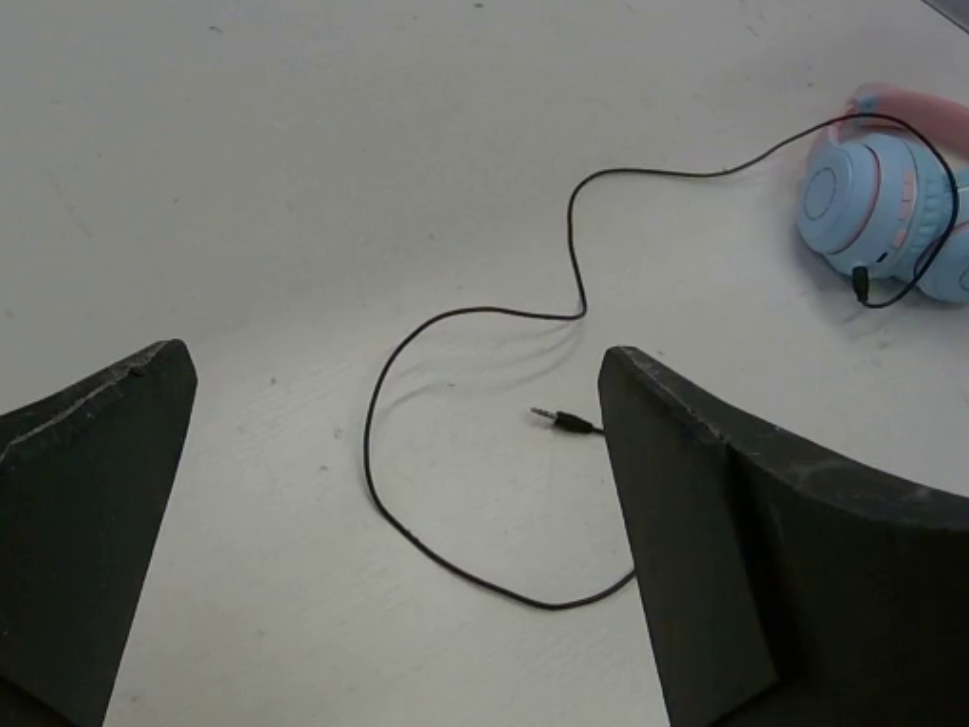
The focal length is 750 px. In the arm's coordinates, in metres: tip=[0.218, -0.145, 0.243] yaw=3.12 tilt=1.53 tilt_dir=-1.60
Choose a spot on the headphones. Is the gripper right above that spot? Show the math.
Headphones: at (876, 204)
Going straight down, the gripper lands at: (350, 622)
Gap right in the image ≈ 0.286 m
Gap up in the image ≈ 0.211 m
Image right, in the arm's axes = (cos(yaw), sin(yaw)) = (cos(3.12), sin(3.12)) = (-1.000, 0.022)
Image up, in the arm's axes = (-sin(yaw), cos(yaw)) = (-0.022, -1.000)
Move = gap right · image right + gap up · image up = 0.286 · (-1.000, 0.022) + 0.211 · (-0.022, -1.000) = (-0.291, -0.205) m
Goal = tip + move = (0.218, -0.145) + (-0.291, -0.205) = (-0.073, -0.350) m
Length of the move = √((-0.291)² + (-0.205)²) = 0.356 m
Lined up (within 0.02 m)? 0.356 ≥ 0.02, so no
